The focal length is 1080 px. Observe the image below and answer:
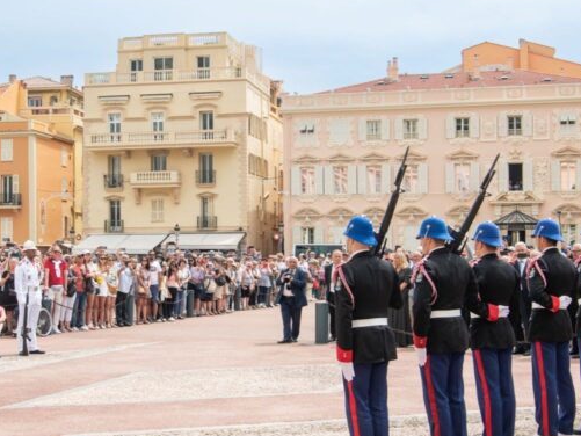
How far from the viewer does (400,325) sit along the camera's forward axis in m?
20.4

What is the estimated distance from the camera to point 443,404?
8.76 meters

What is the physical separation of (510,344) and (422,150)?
56.2 m

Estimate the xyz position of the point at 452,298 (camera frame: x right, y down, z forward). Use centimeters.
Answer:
(134, 67, 904)

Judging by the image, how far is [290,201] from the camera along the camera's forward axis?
6674cm

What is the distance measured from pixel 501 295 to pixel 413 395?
3.91m

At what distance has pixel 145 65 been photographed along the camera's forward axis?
71.4 meters

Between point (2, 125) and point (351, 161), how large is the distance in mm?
23653

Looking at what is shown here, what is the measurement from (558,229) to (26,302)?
441 inches

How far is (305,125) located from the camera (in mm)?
66676

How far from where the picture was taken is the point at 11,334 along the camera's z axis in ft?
80.3

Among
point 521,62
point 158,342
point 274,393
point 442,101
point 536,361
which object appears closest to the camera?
point 536,361

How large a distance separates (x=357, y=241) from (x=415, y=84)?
61481 millimetres

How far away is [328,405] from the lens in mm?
12134

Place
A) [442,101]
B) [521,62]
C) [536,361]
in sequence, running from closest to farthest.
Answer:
[536,361]
[442,101]
[521,62]

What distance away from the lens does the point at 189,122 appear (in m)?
69.4

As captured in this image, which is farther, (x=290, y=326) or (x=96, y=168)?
(x=96, y=168)

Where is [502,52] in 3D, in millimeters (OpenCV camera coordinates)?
(14907, -11624, 77431)

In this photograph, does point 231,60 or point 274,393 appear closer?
point 274,393

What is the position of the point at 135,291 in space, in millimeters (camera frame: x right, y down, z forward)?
(-4378, 2074, 30350)

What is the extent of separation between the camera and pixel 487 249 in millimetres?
9705

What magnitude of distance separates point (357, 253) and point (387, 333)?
2.20ft

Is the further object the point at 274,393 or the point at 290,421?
the point at 274,393
